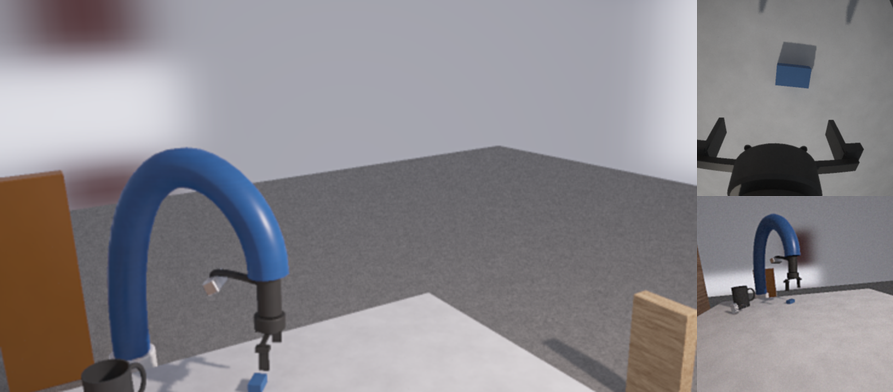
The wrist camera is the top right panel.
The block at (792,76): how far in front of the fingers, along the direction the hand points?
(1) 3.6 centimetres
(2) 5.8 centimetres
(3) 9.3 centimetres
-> (2) 5.8 centimetres
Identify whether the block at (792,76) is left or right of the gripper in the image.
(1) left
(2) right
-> (2) right
